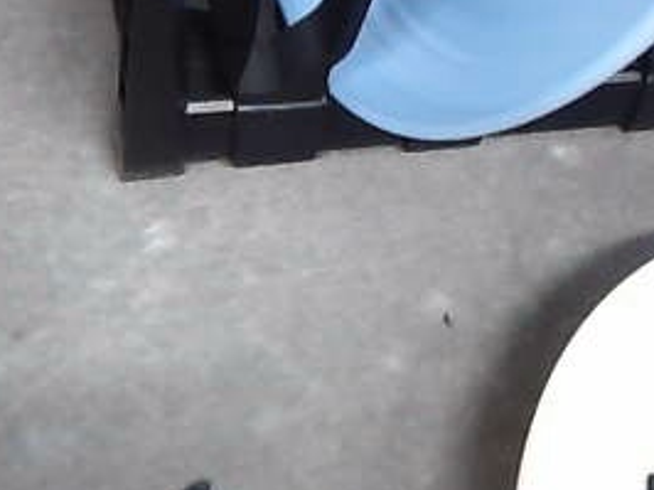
lens-to-spot at pixel [254, 402] distance (centimeters):
28.6
3D dist the spot at pixel [254, 402] to the spot at pixel [650, 454] (centimeters):
10.7
estimated depth of the spot at pixel [224, 208] (centimeters):
30.9
sensor-to-spot at pixel [642, 109] distance (centimeters):
33.6
depth reading for the spot at pixel [650, 454] (centimeters):
29.4
the spot at pixel [224, 208] to the spot at pixel [266, 348] dist (centimeters):
4.2
est. distance the spot at pixel [215, 57] to the spot at pixel [610, 424] (centimeters):
14.4
